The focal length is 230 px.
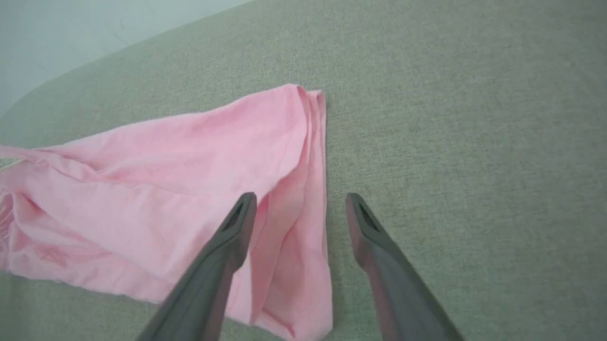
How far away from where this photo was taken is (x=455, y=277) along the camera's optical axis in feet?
0.389

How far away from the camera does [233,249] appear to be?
0.079m

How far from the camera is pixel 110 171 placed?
178 millimetres

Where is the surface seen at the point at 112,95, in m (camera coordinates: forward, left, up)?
(0.274, 0.227, 0.089)

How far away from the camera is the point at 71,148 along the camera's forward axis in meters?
0.204

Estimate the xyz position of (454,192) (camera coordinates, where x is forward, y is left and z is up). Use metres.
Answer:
(0.133, -0.088, -0.013)

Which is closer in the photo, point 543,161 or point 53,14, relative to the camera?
point 543,161

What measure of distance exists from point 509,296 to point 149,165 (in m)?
0.236

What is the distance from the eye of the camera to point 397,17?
213 millimetres

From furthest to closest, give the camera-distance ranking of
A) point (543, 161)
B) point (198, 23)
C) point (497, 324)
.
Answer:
1. point (198, 23)
2. point (543, 161)
3. point (497, 324)

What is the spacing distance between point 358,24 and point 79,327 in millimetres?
345

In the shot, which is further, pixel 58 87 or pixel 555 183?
pixel 58 87

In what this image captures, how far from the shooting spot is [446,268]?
12.1 centimetres

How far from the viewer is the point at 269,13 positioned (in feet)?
0.937

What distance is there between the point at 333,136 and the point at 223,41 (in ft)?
0.654

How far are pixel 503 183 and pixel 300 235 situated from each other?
0.119 meters

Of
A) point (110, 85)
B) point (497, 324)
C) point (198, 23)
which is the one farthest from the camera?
point (198, 23)

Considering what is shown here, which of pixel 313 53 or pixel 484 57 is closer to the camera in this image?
pixel 484 57

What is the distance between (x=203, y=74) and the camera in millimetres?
242

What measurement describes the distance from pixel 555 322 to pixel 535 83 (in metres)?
0.143

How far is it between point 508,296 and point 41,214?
32.7cm

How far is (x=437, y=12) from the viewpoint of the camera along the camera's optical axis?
0.670 feet

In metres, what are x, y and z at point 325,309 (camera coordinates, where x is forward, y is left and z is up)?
(0.122, -0.012, -0.073)
